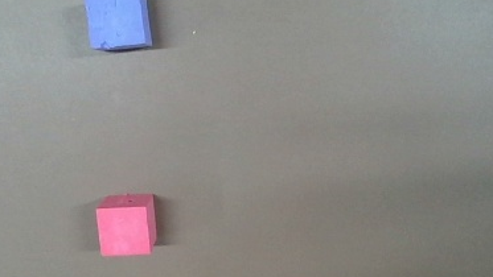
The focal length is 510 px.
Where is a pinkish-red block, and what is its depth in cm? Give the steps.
Pixel: (124, 216)
Endpoints: (124, 196), (129, 255)
Apparent span = √((129 - 124)² + (255 - 196)²) = 59 px
True span ≈ 7.2 cm
Depth = focal length × true span / apparent span = 510 × 7.2 / 59 = 62.2 cm
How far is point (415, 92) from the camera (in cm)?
62.0
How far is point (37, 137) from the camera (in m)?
0.643
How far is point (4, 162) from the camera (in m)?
0.650
